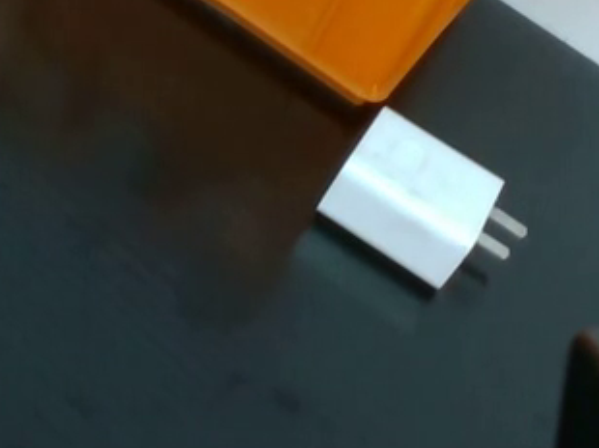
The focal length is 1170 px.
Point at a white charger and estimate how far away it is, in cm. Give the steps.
Position in the image: (408, 192)
Edge pixels: (395, 262), (463, 156)
Size in pixels = √((463 − 395)² + (262 − 156)²) = 126 px
Actual size ≈ 4.7 cm
Depth = focal length × actual size ÷ size in pixels = 1170 × 4.7 ÷ 126 = 43.6 cm
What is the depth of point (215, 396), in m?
0.347
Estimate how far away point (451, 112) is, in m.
0.497
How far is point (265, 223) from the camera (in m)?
0.407
